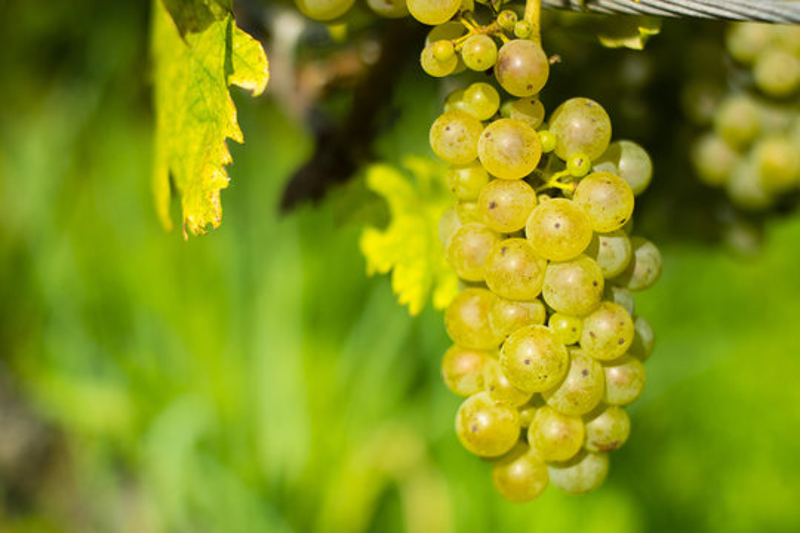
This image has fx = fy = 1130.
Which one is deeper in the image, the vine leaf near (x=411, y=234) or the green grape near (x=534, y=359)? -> The vine leaf
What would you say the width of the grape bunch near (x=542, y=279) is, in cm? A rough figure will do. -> 4 cm
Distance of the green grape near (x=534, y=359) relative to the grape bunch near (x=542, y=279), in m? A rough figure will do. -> 0.02 m
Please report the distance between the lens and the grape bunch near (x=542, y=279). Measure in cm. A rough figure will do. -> 25 cm
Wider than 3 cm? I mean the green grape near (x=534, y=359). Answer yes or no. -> No
